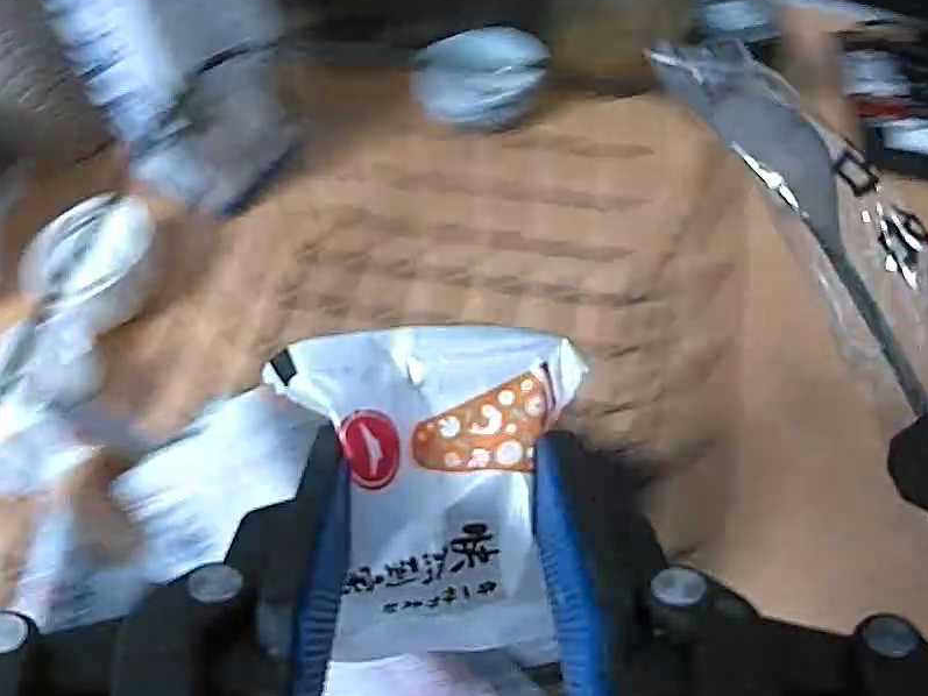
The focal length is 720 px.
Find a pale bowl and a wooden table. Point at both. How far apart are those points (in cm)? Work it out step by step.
Pale bowl: pixel (481, 70), depth ≈ 39.8 cm
Wooden table: pixel (562, 215), depth ≈ 37.0 cm
Offset across the image ≈ 9.4 cm
Depth offset = 39.8 - 37.0 = 2.8 cm
Total distance = √(offset across the image² + depth offset²) = √(9.4² + 2.8²) = 9.8 cm
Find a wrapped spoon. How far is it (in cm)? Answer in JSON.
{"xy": [830, 192], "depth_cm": 12.3}
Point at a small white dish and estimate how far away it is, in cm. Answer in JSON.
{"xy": [91, 250], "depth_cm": 33.4}
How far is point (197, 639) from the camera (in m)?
0.068
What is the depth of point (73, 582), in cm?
17.7
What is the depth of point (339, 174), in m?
0.399
